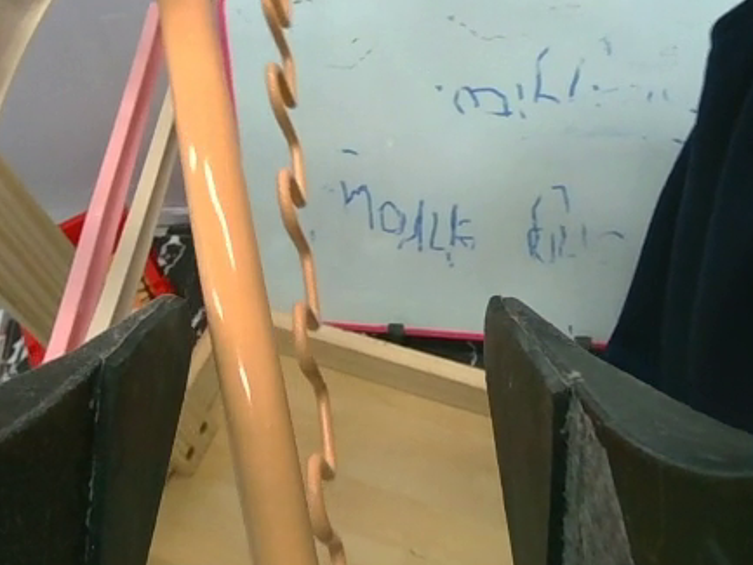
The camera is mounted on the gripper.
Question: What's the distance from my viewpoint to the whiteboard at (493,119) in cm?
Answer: roughly 56.5 cm

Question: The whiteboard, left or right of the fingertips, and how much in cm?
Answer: 10.2 cm to the right

